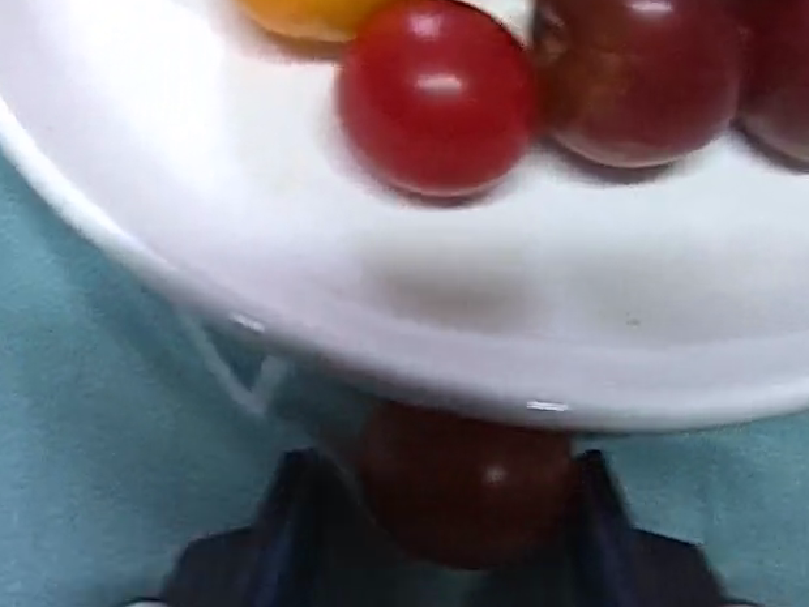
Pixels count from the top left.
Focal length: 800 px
(1) To bring the white plate near (x=717, y=291) to the red tomato near (x=435, y=85), is the motion to the right or to the left in the image?
Solution: Left.
(2) Considering only the image's vertical axis, to reach the red tomato near (x=435, y=85), which way does the white plate near (x=717, y=291) need to move?
Solution: Up.
(3) With an aperture of 0.77 inches, is the gripper too narrow for the red tomato near (x=435, y=85)? Reply YES or NO.
Solution: YES.
